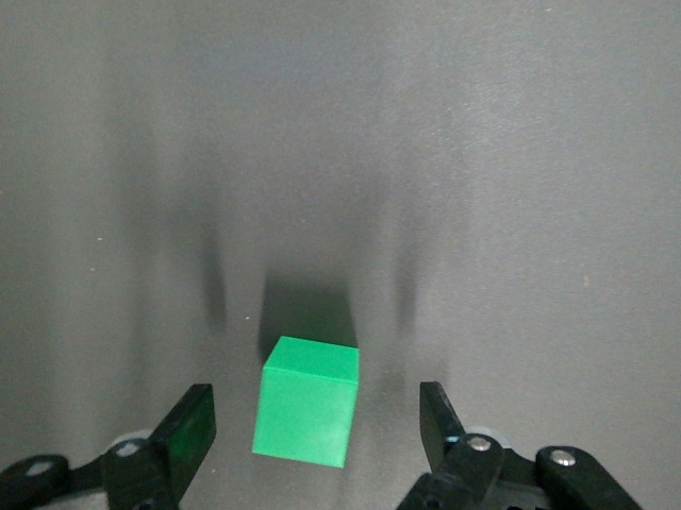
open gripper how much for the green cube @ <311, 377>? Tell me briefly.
The breadth of the green cube @ <311, 377> is about 1.4 in.
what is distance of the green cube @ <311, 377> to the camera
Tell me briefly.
The depth of the green cube @ <311, 377> is 5.8 in.
